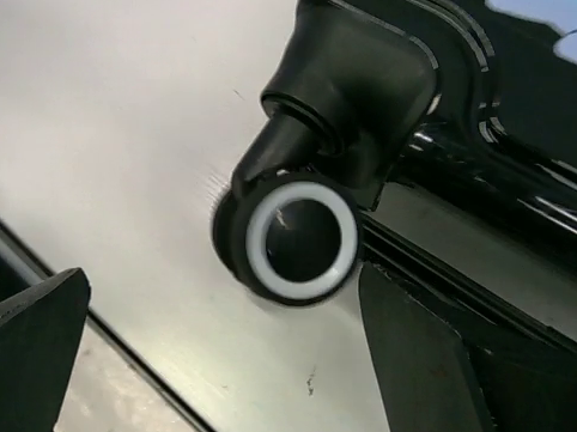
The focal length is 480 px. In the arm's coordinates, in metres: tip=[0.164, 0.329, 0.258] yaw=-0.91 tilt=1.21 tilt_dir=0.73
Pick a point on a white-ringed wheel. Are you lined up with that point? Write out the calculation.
White-ringed wheel: at (298, 241)
Going straight down, the gripper lands at: (291, 334)
Offset right in the image ≈ 0.022 m
Offset up in the image ≈ 0.018 m
Image right, in the arm's axes = (cos(yaw), sin(yaw)) = (cos(-0.91), sin(-0.91)) = (0.614, -0.790)
Image up, in the arm's axes = (-sin(yaw), cos(yaw)) = (0.790, 0.614)
Move = offset right * image right + offset up * image up = 0.022 * (0.614, -0.790) + 0.018 * (0.790, 0.614) = (0.028, -0.006) m
Goal = tip + move = (0.164, 0.329) + (0.028, -0.006) = (0.192, 0.323) m
Length of the move = sqrt(0.028^2 + (-0.006)^2) = 0.029 m
Lined up (within 0.02 m)? 0.029 >= 0.02, so no
